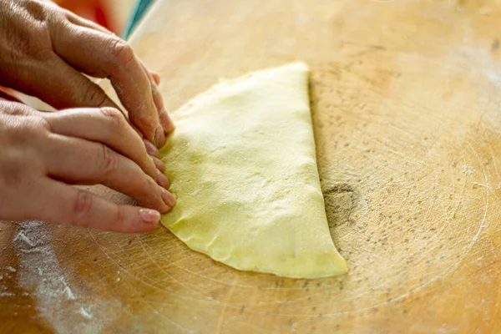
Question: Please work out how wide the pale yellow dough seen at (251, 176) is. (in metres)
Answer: around 0.094 metres

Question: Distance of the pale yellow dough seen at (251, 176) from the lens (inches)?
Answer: around 16.8 inches

